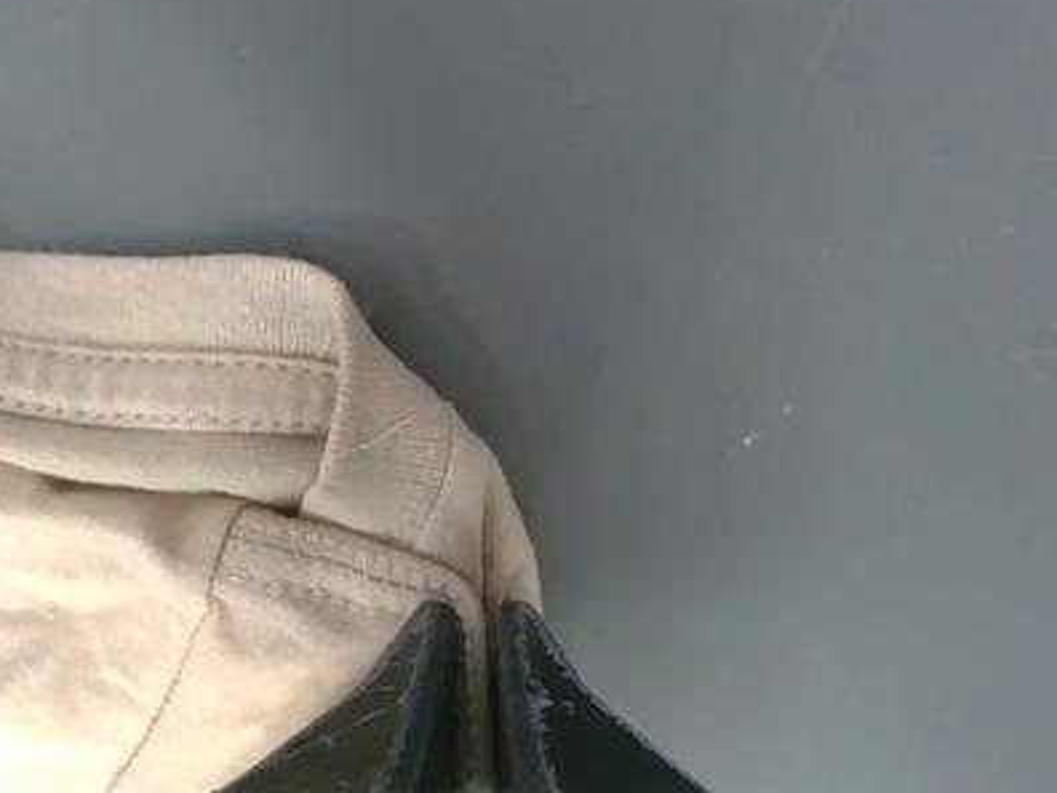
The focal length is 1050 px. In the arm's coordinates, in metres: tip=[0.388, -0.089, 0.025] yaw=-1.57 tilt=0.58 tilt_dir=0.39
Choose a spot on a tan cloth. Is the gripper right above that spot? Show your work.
Tan cloth: at (30, 532)
Spot straight below the gripper: (490, 597)
Error right in the image ≈ -0.065 m
Error up in the image ≈ 0.011 m
Image right, in the arm's axes = (cos(yaw), sin(yaw)) = (cos(-1.57), sin(-1.57)) = (0.001, -1.000)
Image up, in the arm's axes = (-sin(yaw), cos(yaw)) = (1.000, 0.001)
Move = error right × image right + error up × image up = -0.065 × (0.001, -1.000) + 0.011 × (1.000, 0.001) = (0.011, 0.065) m
Goal = tip + move = (0.388, -0.089) + (0.011, 0.065) = (0.399, -0.024) m
Length of the move = √(0.011² + 0.065²) = 0.066 m
Lined up (within 0.02 m)? 0.066 ≥ 0.02, so no
